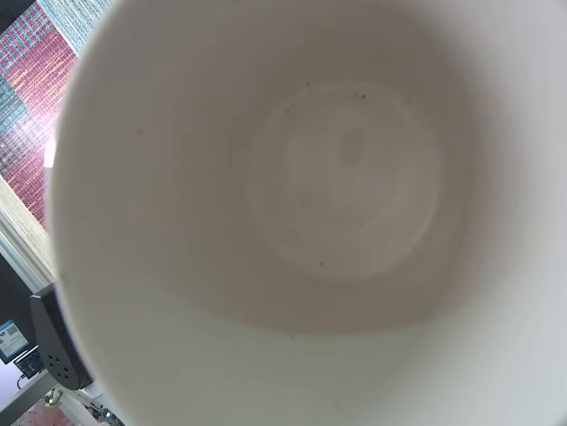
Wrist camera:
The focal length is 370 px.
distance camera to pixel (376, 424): 7.3 centimeters.
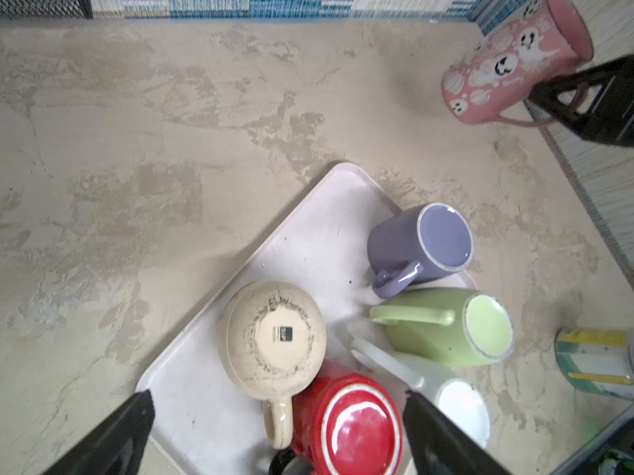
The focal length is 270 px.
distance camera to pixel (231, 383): 27.1 centimeters.
